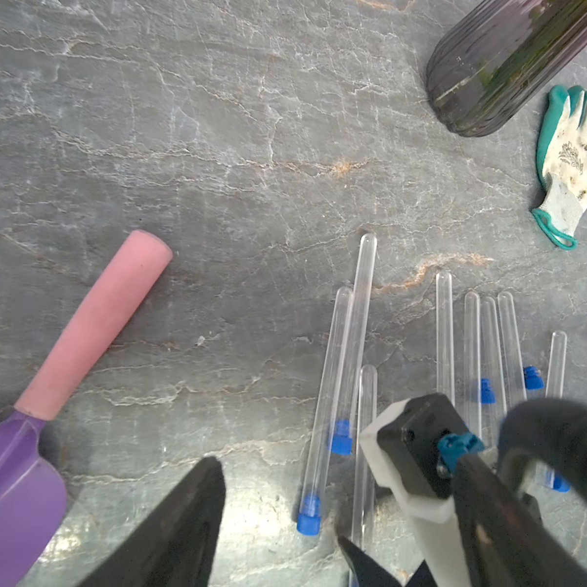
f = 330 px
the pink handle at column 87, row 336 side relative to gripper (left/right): Left.
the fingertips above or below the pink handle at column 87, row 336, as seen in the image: Below.
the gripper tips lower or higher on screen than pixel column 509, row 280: Lower.
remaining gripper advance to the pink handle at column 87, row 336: 8.0 centimetres.
